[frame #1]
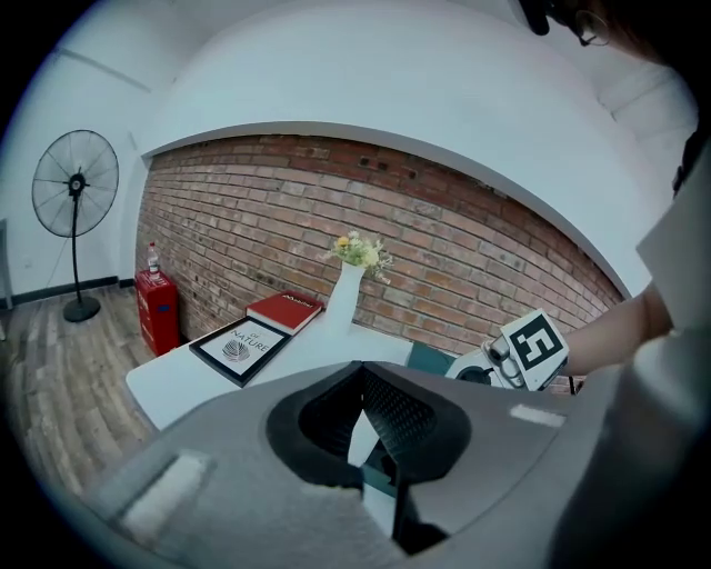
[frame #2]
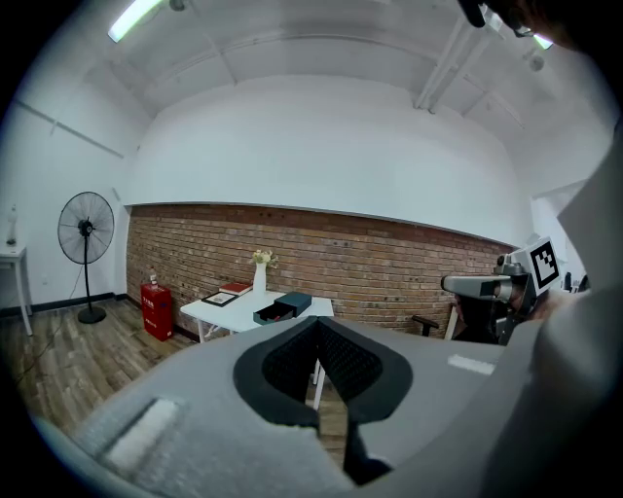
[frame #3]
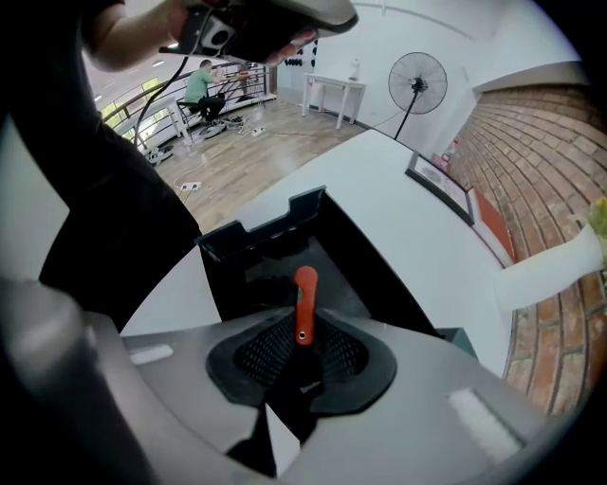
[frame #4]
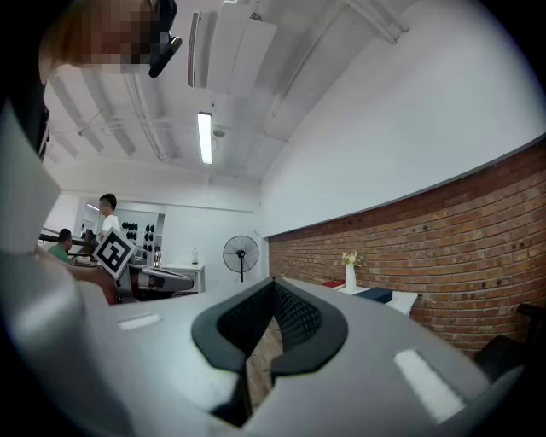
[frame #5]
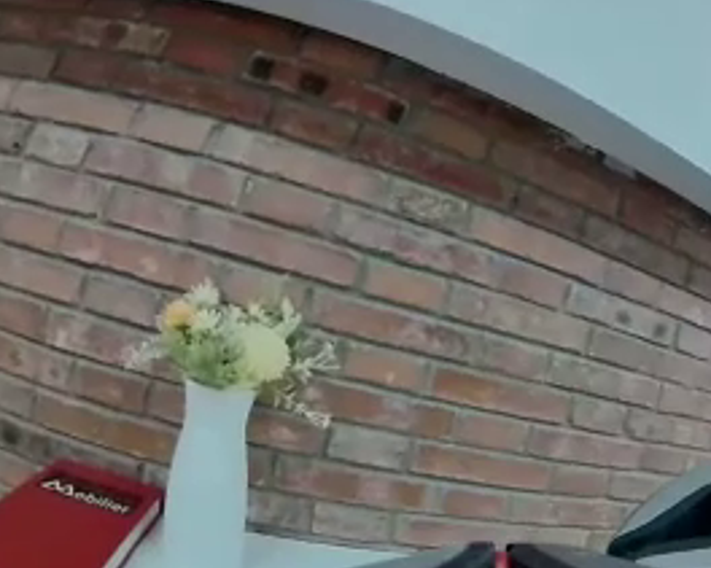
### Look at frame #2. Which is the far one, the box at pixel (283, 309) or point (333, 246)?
point (333, 246)

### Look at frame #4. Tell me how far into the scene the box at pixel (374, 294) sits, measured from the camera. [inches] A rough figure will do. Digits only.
24

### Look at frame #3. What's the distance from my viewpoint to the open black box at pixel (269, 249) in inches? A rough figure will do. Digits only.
6

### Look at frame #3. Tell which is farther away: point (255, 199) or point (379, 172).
point (379, 172)

